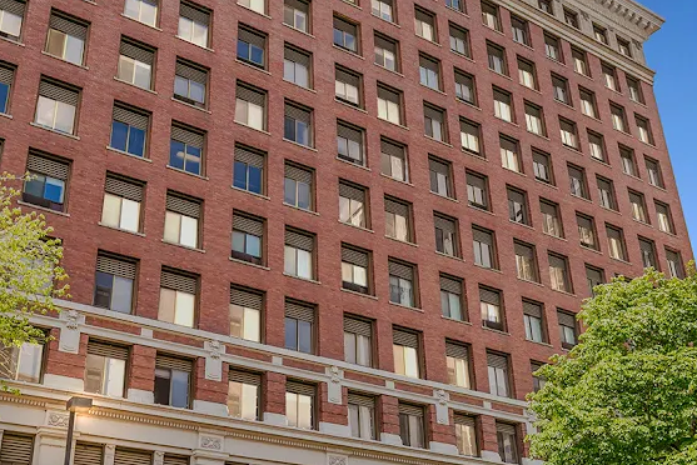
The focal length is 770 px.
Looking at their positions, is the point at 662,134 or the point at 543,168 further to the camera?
the point at 662,134

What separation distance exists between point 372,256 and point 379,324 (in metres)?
3.59

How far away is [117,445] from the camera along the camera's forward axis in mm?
27245

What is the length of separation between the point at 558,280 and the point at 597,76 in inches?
755

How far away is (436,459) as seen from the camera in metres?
35.5

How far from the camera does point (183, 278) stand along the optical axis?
32.2 metres

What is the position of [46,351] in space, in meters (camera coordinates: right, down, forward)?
(-11.06, 4.38, 27.12)

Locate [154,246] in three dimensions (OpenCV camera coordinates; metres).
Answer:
(-8.12, 0.60, 31.63)

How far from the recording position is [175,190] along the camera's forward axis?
3353 cm

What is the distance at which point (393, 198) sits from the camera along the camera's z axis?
41.5 m

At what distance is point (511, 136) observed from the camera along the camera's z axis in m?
49.7

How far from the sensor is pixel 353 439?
33056 mm

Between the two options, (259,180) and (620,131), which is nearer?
(259,180)

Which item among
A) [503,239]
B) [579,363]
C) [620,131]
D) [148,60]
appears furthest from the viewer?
[620,131]

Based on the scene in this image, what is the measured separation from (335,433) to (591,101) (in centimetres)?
3526

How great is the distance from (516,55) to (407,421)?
28285mm

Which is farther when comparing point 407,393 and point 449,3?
point 449,3

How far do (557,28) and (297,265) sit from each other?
105ft

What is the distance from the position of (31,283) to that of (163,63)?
63.0 feet

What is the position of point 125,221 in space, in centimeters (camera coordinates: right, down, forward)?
(-938, -45, 3174)

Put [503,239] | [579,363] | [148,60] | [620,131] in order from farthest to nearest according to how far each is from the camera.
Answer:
[620,131]
[503,239]
[148,60]
[579,363]

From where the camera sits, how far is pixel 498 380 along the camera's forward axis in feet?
135

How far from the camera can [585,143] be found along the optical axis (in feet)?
179
